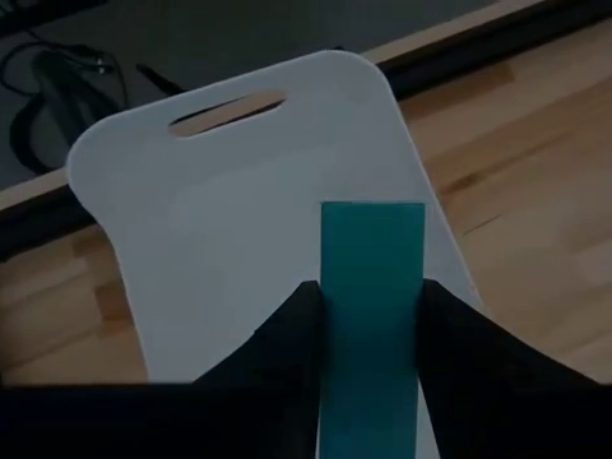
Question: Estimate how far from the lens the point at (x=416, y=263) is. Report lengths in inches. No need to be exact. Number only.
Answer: 4

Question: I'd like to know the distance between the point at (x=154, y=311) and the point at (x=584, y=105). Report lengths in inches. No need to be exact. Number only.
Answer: 11

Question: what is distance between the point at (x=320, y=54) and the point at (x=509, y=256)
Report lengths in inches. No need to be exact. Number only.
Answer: 6

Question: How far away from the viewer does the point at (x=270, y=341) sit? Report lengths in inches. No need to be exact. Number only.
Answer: 3

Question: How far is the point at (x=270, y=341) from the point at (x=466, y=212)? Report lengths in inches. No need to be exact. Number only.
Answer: 8

